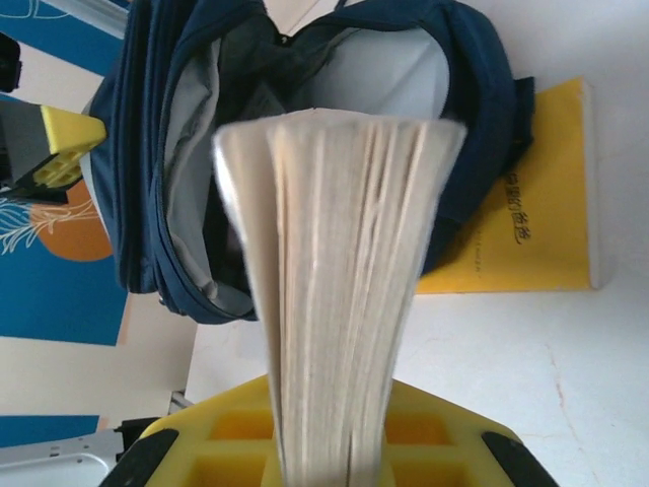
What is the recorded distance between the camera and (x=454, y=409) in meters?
0.070

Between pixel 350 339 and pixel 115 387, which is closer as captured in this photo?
pixel 350 339

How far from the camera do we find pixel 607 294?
232 millimetres

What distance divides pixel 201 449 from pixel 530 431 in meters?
0.258

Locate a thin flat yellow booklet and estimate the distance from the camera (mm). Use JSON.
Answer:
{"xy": [537, 203], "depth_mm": 266}

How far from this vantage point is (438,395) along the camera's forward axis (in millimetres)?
309

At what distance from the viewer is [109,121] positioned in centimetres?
29.1

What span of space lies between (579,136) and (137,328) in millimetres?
778

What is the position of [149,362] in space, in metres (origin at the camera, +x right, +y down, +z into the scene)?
(-0.341, 0.235, 0.781)

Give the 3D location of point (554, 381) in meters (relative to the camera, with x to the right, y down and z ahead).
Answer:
(0.144, 0.086, 0.245)

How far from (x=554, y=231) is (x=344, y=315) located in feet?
0.820

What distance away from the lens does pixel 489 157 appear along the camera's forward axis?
9.94 inches

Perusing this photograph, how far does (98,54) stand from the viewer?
79.5 centimetres

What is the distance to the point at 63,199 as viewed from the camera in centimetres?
34.2

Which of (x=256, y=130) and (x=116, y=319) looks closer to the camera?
(x=256, y=130)

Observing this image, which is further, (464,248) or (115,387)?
(115,387)

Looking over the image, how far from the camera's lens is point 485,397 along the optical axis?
278mm

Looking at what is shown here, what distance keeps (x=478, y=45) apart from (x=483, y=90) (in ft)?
0.103
